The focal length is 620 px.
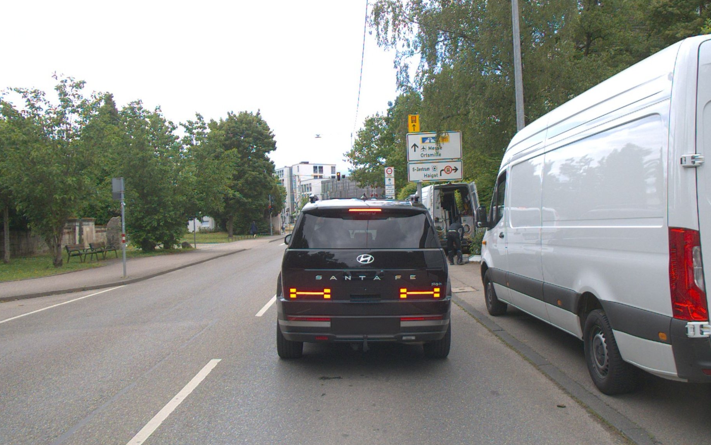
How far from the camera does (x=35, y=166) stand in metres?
22.0

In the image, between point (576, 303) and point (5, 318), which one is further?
point (5, 318)

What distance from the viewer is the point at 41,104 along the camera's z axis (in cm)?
2140

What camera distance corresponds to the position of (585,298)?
5.78 meters

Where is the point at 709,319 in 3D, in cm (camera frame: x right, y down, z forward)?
(222, 58, 390)

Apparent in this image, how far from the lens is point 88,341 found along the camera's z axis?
8.48 meters

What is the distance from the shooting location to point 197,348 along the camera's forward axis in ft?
24.5

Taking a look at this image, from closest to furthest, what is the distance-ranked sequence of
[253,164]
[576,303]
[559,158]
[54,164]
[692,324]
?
[692,324]
[576,303]
[559,158]
[54,164]
[253,164]

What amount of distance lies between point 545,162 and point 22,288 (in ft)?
49.3

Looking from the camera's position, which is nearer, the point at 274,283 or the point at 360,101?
the point at 274,283

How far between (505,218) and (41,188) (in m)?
19.9

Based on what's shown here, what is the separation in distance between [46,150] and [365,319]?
19.4 meters

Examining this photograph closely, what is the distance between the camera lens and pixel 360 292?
6.10m

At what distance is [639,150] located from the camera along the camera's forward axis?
15.3 ft

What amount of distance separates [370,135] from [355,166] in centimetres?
639

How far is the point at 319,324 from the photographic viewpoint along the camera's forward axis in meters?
6.00

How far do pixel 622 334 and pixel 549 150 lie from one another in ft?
7.96

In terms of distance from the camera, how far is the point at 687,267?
4.06m

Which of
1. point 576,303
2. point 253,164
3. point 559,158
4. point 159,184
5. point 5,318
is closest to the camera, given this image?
point 576,303

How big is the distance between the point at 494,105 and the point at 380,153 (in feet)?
143

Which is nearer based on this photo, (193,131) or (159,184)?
(159,184)

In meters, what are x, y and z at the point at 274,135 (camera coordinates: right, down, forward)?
(-7.79, -8.00, 60.22)

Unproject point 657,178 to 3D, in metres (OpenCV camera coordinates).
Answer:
(2.13, -0.30, 4.36)
